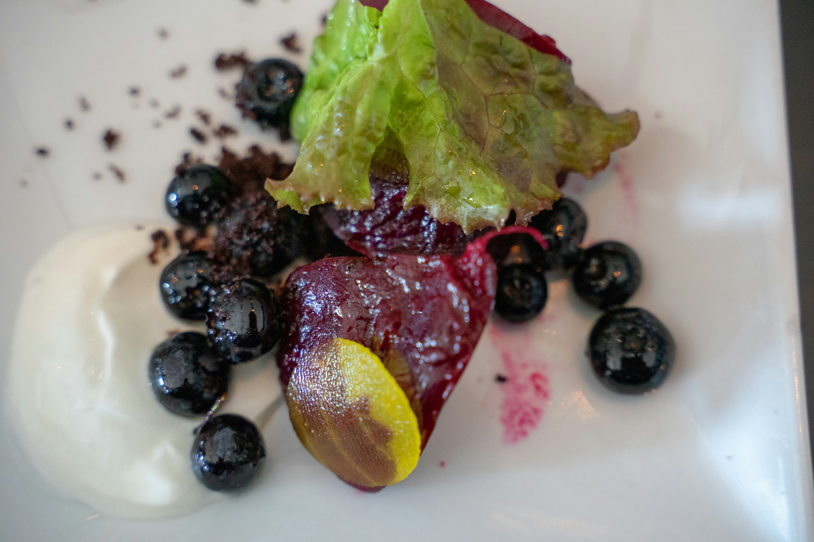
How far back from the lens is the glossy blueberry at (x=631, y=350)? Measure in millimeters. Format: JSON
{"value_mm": 100}
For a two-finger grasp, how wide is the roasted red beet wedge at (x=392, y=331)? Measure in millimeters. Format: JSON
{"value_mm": 30}
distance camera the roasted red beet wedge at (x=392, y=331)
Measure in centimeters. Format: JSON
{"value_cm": 9.2}
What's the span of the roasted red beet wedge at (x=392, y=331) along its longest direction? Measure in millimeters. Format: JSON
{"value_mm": 46}
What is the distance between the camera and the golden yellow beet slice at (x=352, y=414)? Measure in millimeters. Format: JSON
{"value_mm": 90}
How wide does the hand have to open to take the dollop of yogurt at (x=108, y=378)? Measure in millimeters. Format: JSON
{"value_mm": 42}
